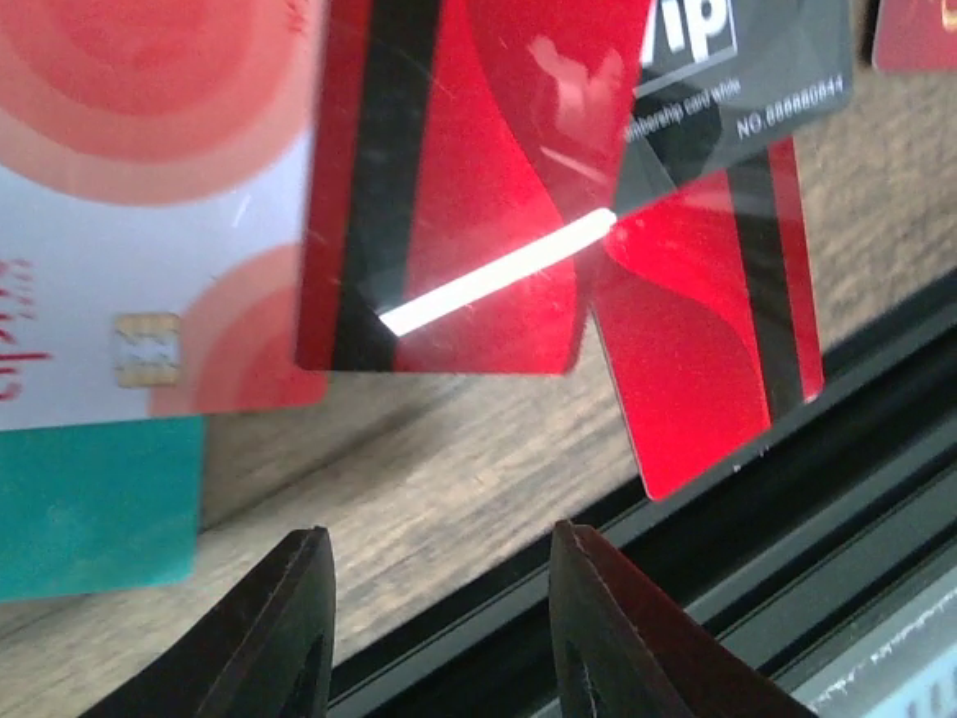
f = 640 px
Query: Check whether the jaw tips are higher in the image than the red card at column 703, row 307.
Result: No.
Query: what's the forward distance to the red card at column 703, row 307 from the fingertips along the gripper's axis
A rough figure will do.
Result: Roughly 0.05 metres.
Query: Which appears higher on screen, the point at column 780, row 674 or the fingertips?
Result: The fingertips.
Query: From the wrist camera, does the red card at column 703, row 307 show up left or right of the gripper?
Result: Right.
